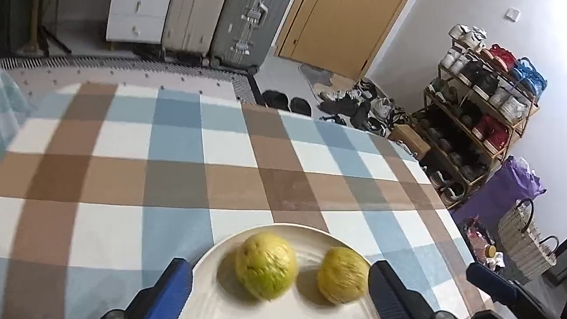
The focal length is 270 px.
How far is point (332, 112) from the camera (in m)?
1.60
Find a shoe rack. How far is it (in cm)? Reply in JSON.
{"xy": [489, 159], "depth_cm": 120.8}
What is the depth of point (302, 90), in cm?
171.4
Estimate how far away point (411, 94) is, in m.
1.92
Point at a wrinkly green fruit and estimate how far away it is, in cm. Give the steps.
Location: (266, 262)
Edges: (244, 241), (287, 287)
Apparent span = sqrt((287 - 244)^2 + (287 - 241)^2) = 63 px
True span: about 4.6 cm
Distance from the camera = focal length * true span / apparent span = 270 * 4.6 / 63 = 19.7 cm
